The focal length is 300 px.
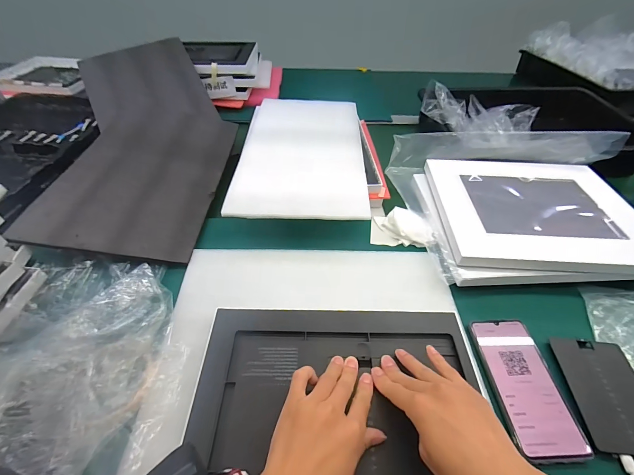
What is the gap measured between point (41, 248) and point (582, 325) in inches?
29.92

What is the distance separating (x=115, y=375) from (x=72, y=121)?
2.242 feet

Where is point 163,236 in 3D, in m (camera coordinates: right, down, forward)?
(-0.240, -0.001, 0.468)

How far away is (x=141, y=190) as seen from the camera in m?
0.52

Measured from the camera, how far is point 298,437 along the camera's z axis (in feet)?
0.79

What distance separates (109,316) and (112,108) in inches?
20.58

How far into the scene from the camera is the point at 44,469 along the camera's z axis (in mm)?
266

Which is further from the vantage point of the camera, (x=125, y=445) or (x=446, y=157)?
(x=446, y=157)

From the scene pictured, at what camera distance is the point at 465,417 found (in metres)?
0.23

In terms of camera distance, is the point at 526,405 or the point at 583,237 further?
the point at 583,237

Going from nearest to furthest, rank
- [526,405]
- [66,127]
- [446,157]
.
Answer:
[526,405]
[446,157]
[66,127]

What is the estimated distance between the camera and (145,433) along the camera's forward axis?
0.978ft

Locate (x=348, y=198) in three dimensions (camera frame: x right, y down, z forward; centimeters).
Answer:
(5.1, -6.2, 48.2)

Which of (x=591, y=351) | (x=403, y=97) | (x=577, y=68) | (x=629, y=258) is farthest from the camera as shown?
(x=403, y=97)

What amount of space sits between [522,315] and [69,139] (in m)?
0.89

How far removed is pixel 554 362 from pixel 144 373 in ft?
1.56

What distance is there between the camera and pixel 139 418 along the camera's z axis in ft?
1.01

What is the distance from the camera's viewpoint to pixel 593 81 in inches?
31.95

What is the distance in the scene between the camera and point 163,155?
22.86 inches

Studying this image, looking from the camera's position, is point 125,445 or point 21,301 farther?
point 21,301

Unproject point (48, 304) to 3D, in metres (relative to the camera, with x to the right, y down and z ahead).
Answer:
(-0.358, 0.089, 0.400)

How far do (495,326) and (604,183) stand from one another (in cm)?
36.3

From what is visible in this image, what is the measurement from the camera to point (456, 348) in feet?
1.15
